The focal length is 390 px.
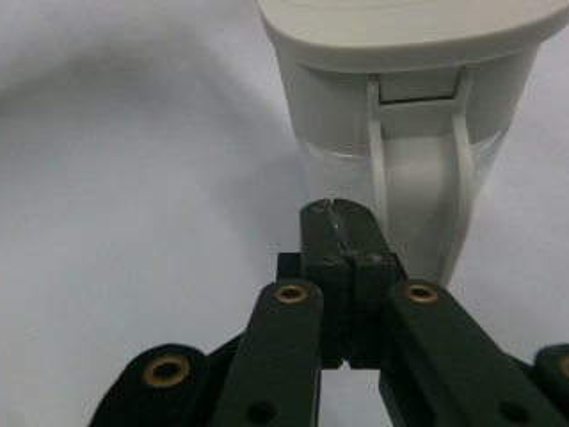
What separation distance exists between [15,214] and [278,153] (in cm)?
15.7

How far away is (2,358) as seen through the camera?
184 mm

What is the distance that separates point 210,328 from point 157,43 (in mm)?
221

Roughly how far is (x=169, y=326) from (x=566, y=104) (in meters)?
0.23

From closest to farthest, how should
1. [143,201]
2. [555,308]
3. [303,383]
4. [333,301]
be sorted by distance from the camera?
[303,383] < [333,301] < [555,308] < [143,201]

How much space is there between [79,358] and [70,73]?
21.4cm

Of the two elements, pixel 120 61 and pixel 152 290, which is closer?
pixel 152 290

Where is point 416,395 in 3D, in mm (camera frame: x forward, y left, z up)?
(61, -21, -29)

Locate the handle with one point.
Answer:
(415,205)

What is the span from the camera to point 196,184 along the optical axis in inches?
8.42

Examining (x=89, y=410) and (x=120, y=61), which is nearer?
(x=89, y=410)

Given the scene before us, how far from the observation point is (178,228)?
0.660ft

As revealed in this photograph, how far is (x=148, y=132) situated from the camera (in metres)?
0.24

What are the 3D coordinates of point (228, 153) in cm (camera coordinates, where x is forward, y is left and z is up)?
(22.0, 3.1, 3.4)

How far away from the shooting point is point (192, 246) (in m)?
0.19

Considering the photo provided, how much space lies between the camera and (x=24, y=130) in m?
0.27

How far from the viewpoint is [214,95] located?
249 mm

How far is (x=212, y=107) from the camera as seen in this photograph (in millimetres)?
242
